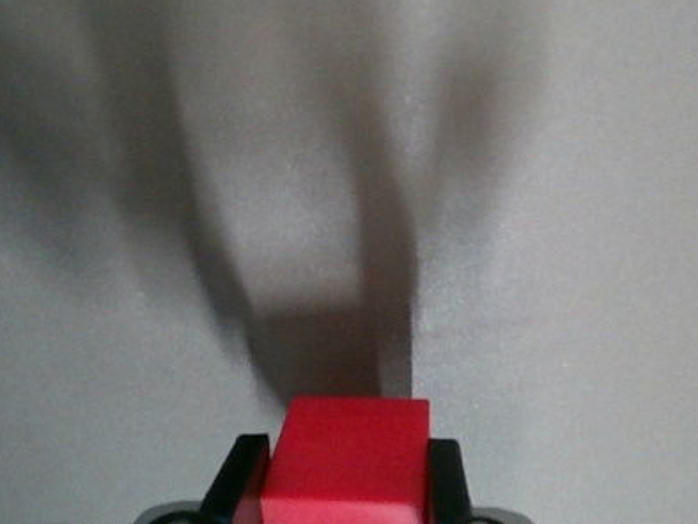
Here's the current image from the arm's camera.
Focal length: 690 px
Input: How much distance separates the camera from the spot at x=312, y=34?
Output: 139 mm
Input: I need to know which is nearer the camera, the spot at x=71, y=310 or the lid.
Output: I don't see any lid in this image.
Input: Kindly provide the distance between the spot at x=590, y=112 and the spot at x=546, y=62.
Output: 16 mm
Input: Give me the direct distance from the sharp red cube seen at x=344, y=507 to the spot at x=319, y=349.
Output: 53 mm
